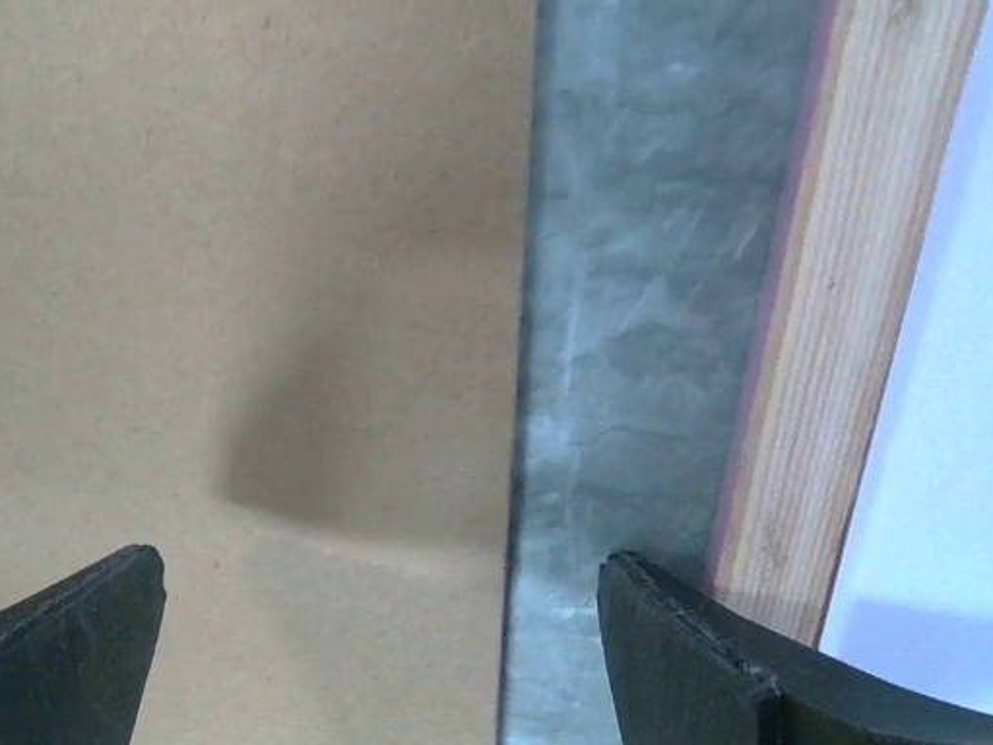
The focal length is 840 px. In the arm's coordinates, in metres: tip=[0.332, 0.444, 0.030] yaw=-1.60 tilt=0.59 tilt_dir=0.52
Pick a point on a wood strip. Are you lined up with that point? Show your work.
Wood strip: pixel (891, 43)
Going straight down, the gripper lands at: (409, 531)
Gap right in the image ≈ 0.068 m
Gap up in the image ≈ 0.083 m
Image right, in the arm's axes = (cos(yaw), sin(yaw)) = (cos(-1.60), sin(-1.60)) = (-0.029, -1.000)
Image up, in the arm's axes = (-sin(yaw), cos(yaw)) = (1.000, -0.029)
Move = gap right × image right + gap up × image up = 0.068 × (-0.029, -1.000) + 0.083 × (1.000, -0.029) = (0.081, -0.070) m
Target = tip + move = (0.332, 0.444) + (0.081, -0.070) = (0.413, 0.374) m
Distance to move = √(0.081² + (-0.070)²) = 0.107 m
Lined up (within 0.02 m)? 0.107 ≥ 0.02, so no
